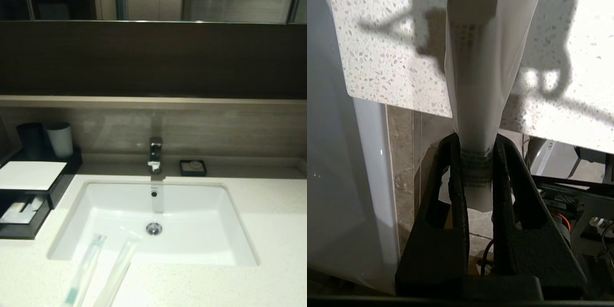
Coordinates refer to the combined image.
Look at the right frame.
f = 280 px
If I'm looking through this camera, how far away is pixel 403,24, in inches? The camera is 9.2 inches from pixel 403,24.
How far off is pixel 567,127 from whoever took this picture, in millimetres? That's 262 millimetres.
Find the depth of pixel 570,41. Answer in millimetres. The depth is 215 millimetres.
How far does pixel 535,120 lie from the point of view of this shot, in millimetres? Roughly 265 millimetres.
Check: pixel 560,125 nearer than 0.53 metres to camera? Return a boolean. True
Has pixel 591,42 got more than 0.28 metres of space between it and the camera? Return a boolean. False
